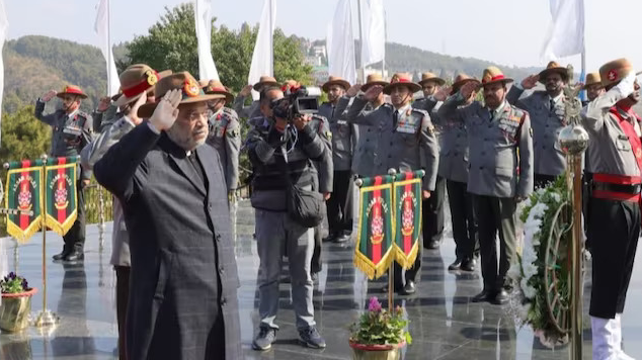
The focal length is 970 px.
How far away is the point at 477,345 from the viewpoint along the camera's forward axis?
22.0ft

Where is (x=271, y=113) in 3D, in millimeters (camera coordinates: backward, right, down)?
(-6622, -336, -454)

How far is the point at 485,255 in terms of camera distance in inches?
320

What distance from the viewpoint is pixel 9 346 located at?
687cm

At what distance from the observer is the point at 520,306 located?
15.3 feet

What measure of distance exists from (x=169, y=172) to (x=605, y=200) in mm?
3059

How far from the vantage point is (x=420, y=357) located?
6403 millimetres

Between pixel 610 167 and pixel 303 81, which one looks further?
pixel 303 81

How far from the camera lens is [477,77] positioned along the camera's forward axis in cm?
962

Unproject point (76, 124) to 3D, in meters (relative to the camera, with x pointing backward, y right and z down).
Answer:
(-10.66, -2.69, -0.61)

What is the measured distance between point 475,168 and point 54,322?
367 cm

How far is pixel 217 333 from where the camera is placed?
3.85 m

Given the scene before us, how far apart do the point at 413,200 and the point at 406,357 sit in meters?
1.09

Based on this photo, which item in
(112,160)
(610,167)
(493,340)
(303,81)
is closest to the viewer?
(112,160)

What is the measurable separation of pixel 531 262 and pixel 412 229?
7.71ft

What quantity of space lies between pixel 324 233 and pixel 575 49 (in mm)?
4257

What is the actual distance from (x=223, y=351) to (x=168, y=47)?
163 feet

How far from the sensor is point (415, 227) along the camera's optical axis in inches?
269

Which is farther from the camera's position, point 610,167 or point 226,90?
point 226,90

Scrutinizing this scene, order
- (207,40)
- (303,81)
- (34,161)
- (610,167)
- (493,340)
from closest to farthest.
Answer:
(610,167) → (493,340) → (34,161) → (207,40) → (303,81)

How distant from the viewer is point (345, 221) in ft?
39.3

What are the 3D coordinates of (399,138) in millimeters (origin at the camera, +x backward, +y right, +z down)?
(-9142, 742, -397)

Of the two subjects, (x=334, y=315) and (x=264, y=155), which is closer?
(x=264, y=155)
